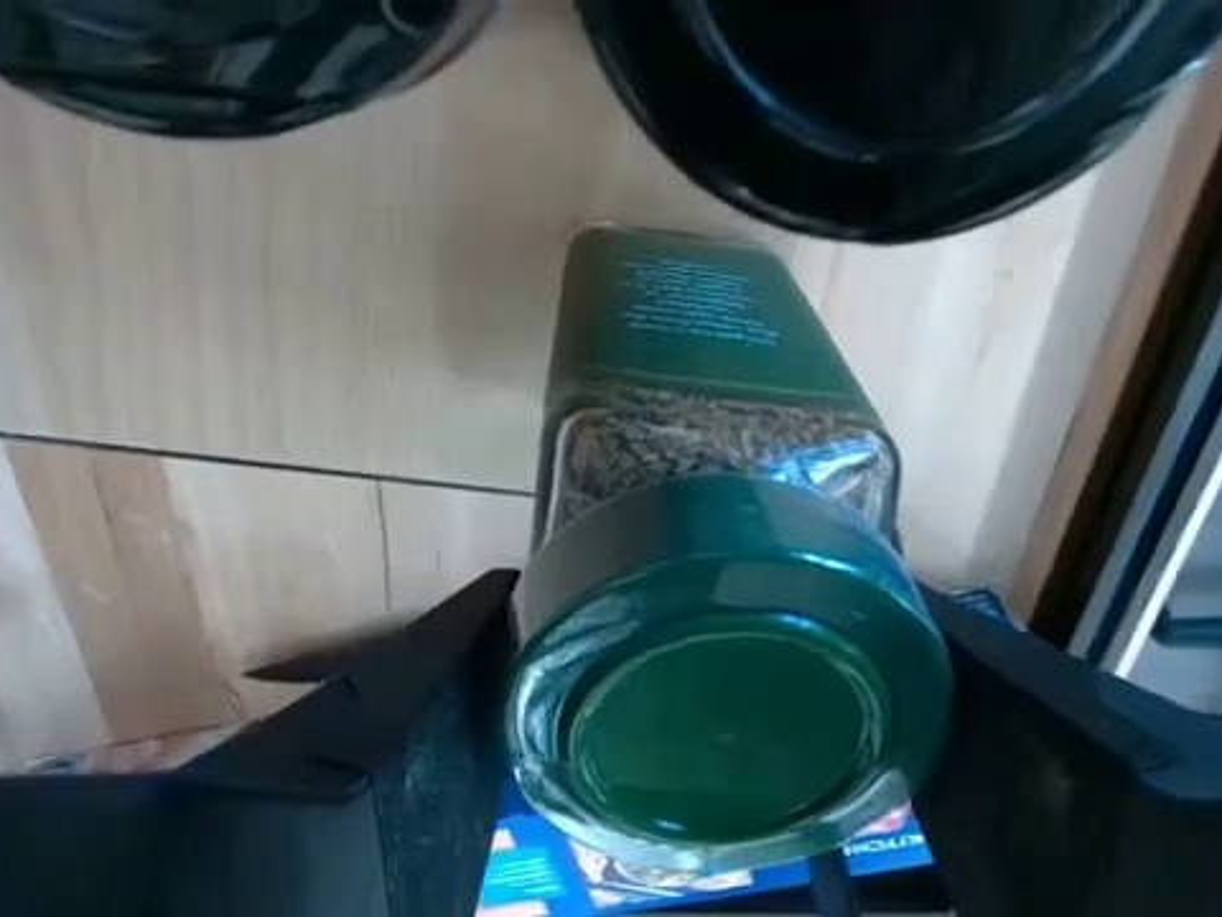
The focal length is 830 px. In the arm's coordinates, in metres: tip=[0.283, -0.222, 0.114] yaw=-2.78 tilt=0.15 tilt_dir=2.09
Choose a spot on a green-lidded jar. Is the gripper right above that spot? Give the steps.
Green-lidded jar: at (721, 691)
Going straight down, the gripper lands at: (701, 603)
Error right in the image ≈ -0.002 m
Error up in the image ≈ 0.015 m, after correcting for the viewing angle (in raw pixels, the point is below the landing spot)
Image right, in the arm's axes = (cos(yaw), sin(yaw)) = (cos(-2.78), sin(-2.78)) = (-0.935, -0.354)
Image up, in the arm's axes = (-sin(yaw), cos(yaw)) = (0.354, -0.935)
Move = error right × image right + error up × image up = -0.002 × (-0.935, -0.354) + 0.015 × (0.354, -0.935) = (0.007, -0.013) m
Goal = tip + move = (0.283, -0.222) + (0.007, -0.013) = (0.290, -0.235) m
Distance to move = √(0.007² + (-0.013)²) = 0.015 m
Lined up (within 0.02 m)? 0.015 < 0.02, so yes
